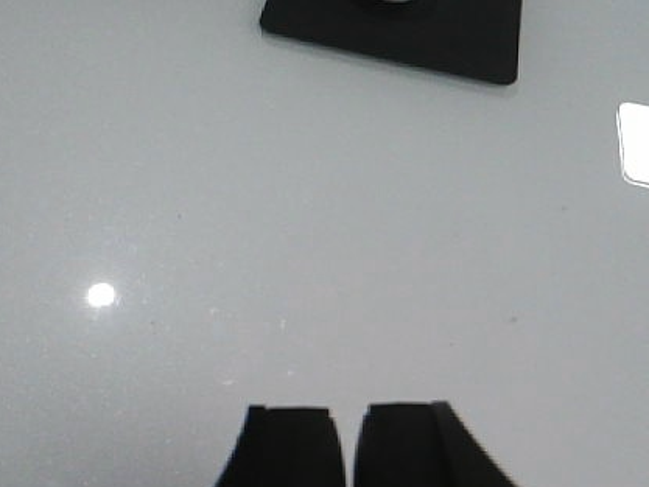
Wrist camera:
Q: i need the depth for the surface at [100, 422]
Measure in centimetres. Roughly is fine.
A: The camera is 31 centimetres from the surface at [100, 422].
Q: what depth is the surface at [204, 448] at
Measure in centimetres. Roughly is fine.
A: Somewhere near 31 centimetres.
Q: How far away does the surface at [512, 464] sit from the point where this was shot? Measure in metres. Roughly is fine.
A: It's about 0.33 metres away.
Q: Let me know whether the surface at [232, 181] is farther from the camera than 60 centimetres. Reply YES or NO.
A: NO.
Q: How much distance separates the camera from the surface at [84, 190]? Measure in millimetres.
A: Depth: 385 millimetres.
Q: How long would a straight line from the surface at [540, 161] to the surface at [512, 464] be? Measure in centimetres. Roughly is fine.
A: Around 19 centimetres.
